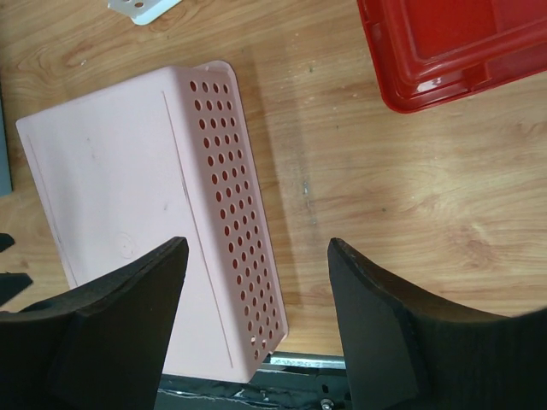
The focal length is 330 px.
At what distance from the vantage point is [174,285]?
0.131 metres

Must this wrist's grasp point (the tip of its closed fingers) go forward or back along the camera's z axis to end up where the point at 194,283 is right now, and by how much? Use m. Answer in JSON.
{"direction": "forward", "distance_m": 0.126}

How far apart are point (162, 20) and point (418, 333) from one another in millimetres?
354

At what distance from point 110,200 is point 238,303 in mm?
143

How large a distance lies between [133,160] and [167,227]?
6.1 cm

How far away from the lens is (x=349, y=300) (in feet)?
0.363

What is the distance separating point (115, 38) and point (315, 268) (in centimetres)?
31.5

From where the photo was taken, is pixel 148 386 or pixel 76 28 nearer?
pixel 148 386

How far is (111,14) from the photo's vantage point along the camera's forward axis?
34.0cm

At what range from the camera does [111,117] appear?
26.7cm

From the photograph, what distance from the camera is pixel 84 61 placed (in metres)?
0.367

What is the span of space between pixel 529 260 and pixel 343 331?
0.726 feet

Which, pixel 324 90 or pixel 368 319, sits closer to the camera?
pixel 368 319

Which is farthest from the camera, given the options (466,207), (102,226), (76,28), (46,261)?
(46,261)

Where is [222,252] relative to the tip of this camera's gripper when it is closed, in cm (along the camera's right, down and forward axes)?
(-3.2, 2.0, 11.7)

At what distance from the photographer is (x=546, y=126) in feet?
0.763

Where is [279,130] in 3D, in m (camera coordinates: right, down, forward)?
(0.007, -0.067, 0.305)

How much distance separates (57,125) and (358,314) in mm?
305

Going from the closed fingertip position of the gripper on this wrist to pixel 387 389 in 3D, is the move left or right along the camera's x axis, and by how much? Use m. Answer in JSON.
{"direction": "right", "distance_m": 0.034}

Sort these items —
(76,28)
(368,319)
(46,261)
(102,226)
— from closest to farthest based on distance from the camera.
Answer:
(368,319), (102,226), (76,28), (46,261)

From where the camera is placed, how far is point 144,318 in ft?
0.328

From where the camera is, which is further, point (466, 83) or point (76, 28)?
point (76, 28)

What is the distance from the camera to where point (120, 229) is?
293 mm

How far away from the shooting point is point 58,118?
288mm

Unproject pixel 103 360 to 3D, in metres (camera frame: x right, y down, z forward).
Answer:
(-0.039, 0.036, 0.076)

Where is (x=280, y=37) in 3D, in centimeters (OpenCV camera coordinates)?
(0.8, -14.3, 28.4)

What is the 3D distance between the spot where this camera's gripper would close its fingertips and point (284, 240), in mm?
183
